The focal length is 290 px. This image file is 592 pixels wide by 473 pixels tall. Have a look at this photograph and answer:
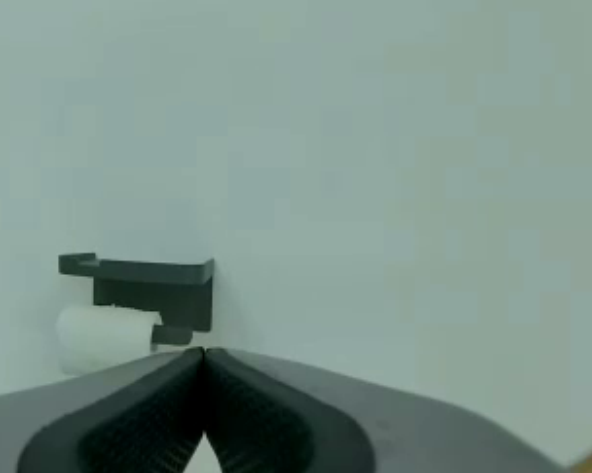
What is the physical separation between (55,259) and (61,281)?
1.32 inches

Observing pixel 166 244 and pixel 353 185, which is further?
pixel 353 185

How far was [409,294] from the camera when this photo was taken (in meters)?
0.410

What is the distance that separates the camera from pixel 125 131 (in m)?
0.349

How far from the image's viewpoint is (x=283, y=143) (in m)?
0.385

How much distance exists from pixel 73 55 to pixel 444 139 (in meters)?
0.609

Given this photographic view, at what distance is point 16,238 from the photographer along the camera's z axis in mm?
318

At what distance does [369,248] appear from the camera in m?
0.401

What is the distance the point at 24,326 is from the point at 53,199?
0.210 meters

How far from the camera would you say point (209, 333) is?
0.368 meters

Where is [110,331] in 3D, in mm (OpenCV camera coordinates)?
(-184, 106, 258)

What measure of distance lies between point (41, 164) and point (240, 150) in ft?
1.031

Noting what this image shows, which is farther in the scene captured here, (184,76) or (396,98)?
(396,98)

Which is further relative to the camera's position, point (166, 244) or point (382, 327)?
point (382, 327)

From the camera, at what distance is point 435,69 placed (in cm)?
42.7

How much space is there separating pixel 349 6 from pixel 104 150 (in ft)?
1.489

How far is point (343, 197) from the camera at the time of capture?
39.6 cm

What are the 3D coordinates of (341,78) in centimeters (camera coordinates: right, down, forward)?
(7.6, -22.3, 40.1)

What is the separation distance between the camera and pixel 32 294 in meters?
0.322

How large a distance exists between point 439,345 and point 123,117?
1.828 feet

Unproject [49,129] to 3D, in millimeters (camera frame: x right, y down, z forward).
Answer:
(-374, -164, 327)
